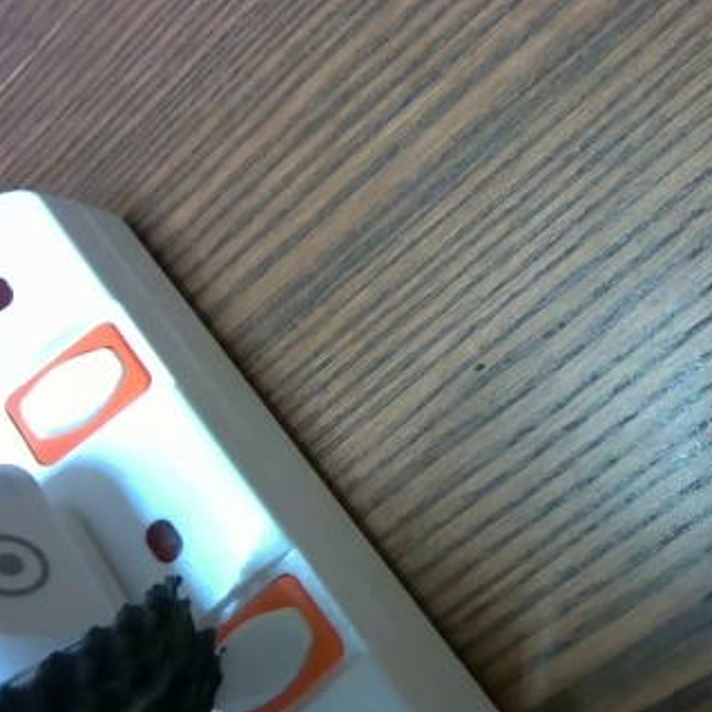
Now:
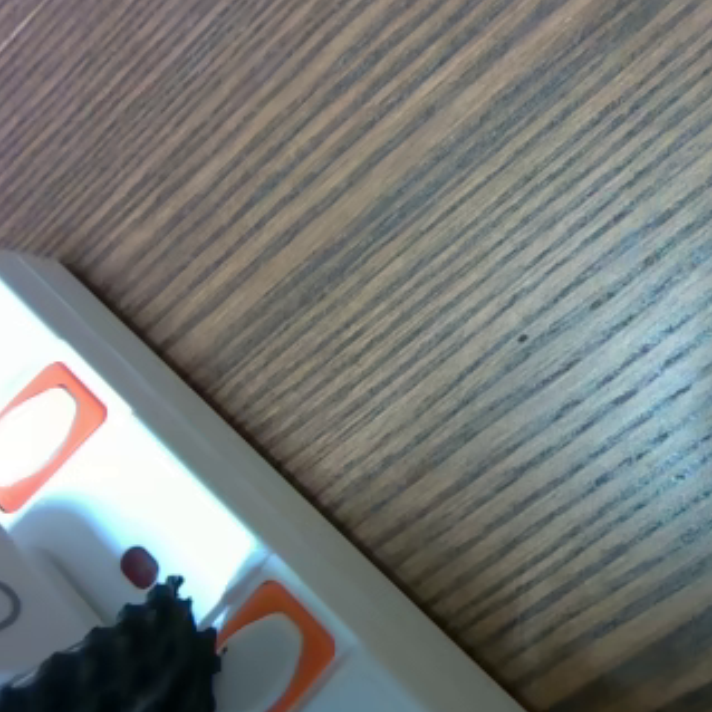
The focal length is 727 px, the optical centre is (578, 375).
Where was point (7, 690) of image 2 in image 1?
on the gripper
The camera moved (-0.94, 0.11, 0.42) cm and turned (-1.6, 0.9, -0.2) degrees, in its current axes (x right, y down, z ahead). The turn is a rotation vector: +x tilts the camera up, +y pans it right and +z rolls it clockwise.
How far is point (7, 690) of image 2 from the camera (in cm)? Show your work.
In image 1: it moves with the camera, so can't triangulate
Depth ≈ 6.5 cm
